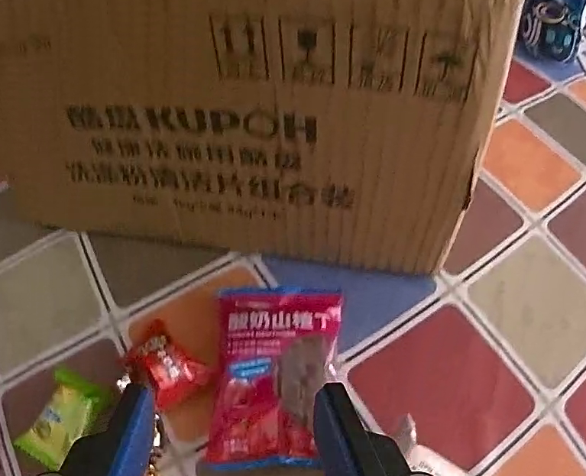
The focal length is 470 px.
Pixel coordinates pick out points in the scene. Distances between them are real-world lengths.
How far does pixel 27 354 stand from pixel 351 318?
161mm

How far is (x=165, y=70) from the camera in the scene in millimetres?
151

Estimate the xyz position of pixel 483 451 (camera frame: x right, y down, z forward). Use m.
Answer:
(0.083, 0.087, 0.173)

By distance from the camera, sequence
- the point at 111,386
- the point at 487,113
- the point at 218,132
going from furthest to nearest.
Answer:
the point at 111,386 > the point at 218,132 > the point at 487,113

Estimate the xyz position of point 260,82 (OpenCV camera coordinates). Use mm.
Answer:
(-10, -51, 150)

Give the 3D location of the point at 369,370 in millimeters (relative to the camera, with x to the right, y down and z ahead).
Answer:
(34, 57, 199)

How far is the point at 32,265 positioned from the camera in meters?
0.238

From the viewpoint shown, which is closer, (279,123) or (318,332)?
(279,123)

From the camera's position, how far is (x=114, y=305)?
221mm

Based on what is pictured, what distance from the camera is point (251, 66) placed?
0.145 m

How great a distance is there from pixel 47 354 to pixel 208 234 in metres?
0.101

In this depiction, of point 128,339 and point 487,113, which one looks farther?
point 128,339

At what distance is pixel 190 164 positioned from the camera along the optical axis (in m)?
0.188

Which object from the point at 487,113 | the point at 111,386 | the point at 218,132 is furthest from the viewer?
the point at 111,386

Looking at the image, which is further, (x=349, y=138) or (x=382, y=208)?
(x=382, y=208)

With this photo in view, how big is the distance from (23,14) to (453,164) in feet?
0.534

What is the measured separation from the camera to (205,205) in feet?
0.685

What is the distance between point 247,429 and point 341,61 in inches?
5.30

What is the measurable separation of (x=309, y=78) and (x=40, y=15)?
97mm

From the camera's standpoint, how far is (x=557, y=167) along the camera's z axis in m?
0.278

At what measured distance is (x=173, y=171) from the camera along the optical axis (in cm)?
19.3

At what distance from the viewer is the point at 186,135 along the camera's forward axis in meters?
0.175

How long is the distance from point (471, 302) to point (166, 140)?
159mm
